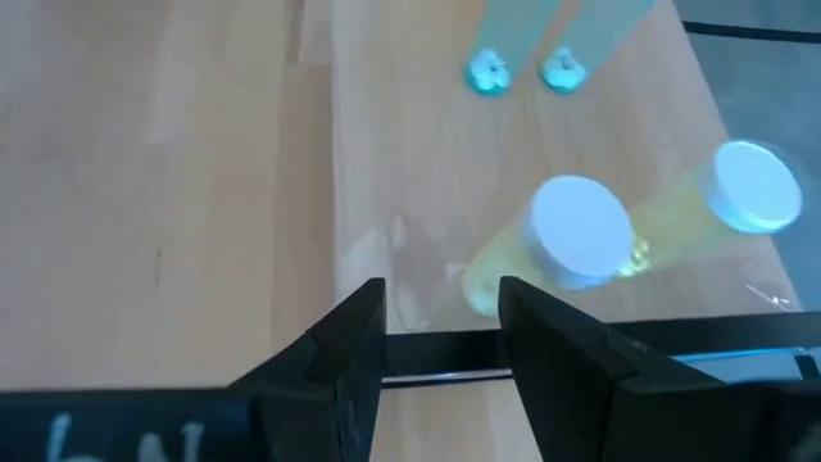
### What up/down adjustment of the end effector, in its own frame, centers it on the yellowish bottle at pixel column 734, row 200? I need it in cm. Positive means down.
-2.3

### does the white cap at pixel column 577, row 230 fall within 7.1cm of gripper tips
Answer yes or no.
Yes

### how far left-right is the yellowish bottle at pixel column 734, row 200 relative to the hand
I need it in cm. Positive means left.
-8.0

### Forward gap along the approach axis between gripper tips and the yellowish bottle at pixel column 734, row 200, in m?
0.014

